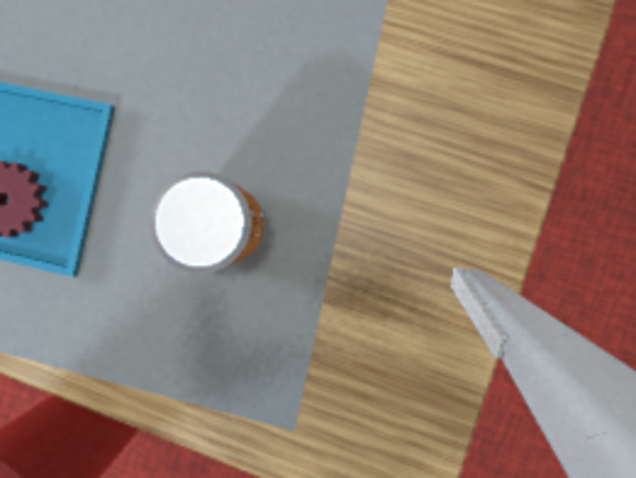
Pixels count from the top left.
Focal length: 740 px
What depth would a depth sensor at the camera report for the can at pixel 205,223?
Options: 48 millimeters | 188 millimeters | 374 millimeters | 95 millimeters
374 millimeters
does the camera sit more than 1000 millimeters from the spot at pixel 274,30
Options: Yes | No
No
How much distance separates the camera from the spot at pixel 422,10?
Options: 328 millimeters | 510 millimeters
510 millimeters
the depth at the spot at pixel 62,306?
Options: 2377 millimeters | 507 millimeters | 234 millimeters | 1098 millimeters
507 millimeters
From where the camera is, is the spot at pixel 417,157 the more distant one compared to the spot at pixel 222,189?
Options: Yes | No
Yes
Given 1000 millimeters, is the spot at pixel 98,110 nearer the camera than that?
Options: Yes | No
Yes
dist the can at pixel 205,223 to the spot at pixel 222,189?
Options: 35 millimeters | 20 millimeters
20 millimeters
